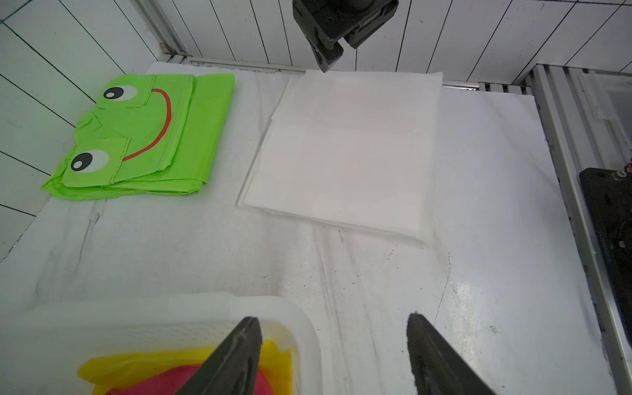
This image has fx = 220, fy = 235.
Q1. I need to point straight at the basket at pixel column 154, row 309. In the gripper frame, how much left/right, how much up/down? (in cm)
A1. Go 12.1 centimeters left and 5.0 centimeters down.

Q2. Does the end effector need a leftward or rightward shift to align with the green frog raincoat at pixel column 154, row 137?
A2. I'm going with left.

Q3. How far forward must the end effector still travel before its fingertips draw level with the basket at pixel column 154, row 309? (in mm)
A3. I'd say 44 millimeters.

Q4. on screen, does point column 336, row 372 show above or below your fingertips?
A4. In the shot, point column 336, row 372 is below the fingertips.

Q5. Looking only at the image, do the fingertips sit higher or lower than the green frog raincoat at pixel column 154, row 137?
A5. In the image, the fingertips appear lower than the green frog raincoat at pixel column 154, row 137.

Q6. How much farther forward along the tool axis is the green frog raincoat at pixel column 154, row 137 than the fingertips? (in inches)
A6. Roughly 10.5 inches.

